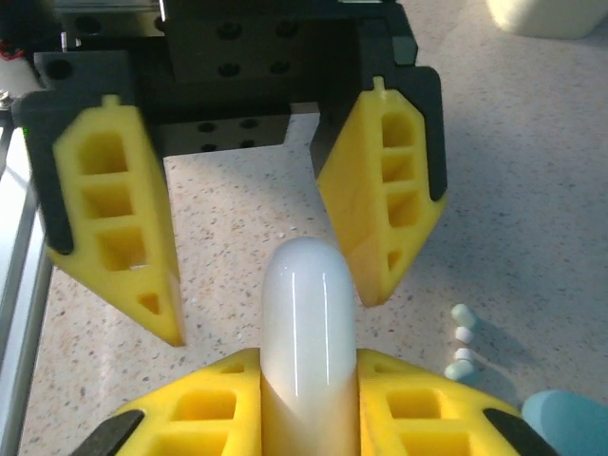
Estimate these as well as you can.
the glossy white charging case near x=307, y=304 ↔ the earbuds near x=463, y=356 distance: 220 millimeters
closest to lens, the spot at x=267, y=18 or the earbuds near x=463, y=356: The spot at x=267, y=18
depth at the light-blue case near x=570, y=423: 228 millimeters
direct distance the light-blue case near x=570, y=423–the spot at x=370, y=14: 262 millimeters
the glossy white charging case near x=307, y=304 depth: 77 millimeters
